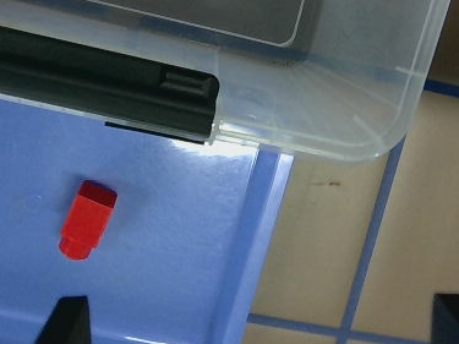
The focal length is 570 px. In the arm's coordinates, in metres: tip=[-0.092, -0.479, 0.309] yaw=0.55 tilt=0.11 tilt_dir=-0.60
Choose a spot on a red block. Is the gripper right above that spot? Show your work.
Red block: pixel (89, 211)
Spot straight below the gripper: (217, 92)
Error right in the image: about -0.103 m
Error up in the image: about -0.088 m
Image right, in the arm's axes = (cos(yaw), sin(yaw)) = (cos(0.55), sin(0.55)) = (0.853, 0.523)
Image up, in the arm's axes = (-sin(yaw), cos(yaw)) = (-0.523, 0.853)
Move = error right * image right + error up * image up = -0.103 * (0.853, 0.523) + (-0.088) * (-0.523, 0.853) = (-0.042, -0.129) m
New position = tip + move = (-0.092, -0.479) + (-0.042, -0.129) = (-0.134, -0.608) m
Length of the move = sqrt((-0.042)^2 + (-0.129)^2) = 0.136 m
Lined up (within 0.02 m)? 0.136 >= 0.02, so no
